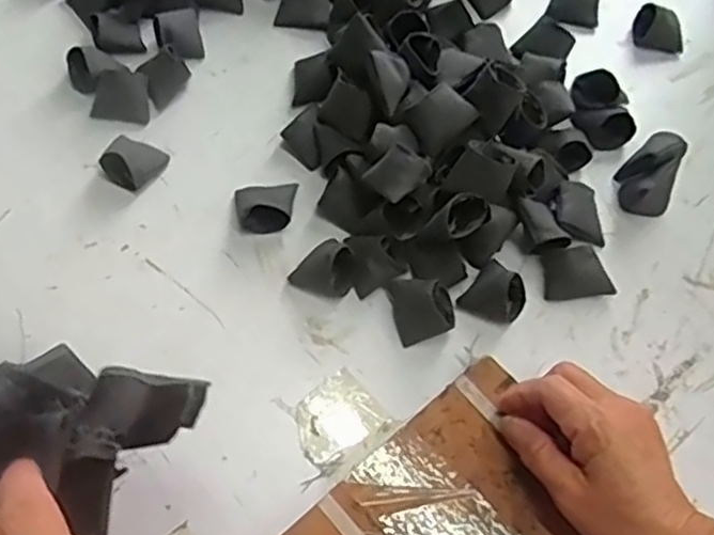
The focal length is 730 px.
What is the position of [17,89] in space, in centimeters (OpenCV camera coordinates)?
(-26.6, -14.0, 56.9)

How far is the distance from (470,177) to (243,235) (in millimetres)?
161

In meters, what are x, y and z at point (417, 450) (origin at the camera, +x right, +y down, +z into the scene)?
(0.036, 0.108, 0.431)

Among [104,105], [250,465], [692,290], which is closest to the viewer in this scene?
[250,465]

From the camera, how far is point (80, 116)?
1.804 ft

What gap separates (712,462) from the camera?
447 millimetres

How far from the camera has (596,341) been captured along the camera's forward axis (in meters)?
0.480

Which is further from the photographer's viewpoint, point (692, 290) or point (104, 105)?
point (104, 105)

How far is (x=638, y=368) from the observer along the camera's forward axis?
18.53 inches

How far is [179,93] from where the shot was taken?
0.565m

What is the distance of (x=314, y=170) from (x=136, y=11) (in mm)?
208

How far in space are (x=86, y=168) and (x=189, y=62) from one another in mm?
121

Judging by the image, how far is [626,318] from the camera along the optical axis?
485 mm

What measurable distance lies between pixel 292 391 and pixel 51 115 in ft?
0.944

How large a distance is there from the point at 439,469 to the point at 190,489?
0.146 m

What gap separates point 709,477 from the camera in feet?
1.457

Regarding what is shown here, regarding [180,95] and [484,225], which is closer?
[484,225]

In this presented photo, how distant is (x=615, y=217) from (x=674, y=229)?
1.68 inches

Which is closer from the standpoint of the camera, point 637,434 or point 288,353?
point 637,434

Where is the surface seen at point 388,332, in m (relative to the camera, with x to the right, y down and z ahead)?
(0.021, 0.043, 0.478)

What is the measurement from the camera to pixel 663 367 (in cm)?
47.2

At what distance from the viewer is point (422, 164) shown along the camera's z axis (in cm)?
45.8

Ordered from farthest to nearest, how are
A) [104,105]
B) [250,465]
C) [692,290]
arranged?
1. [104,105]
2. [692,290]
3. [250,465]
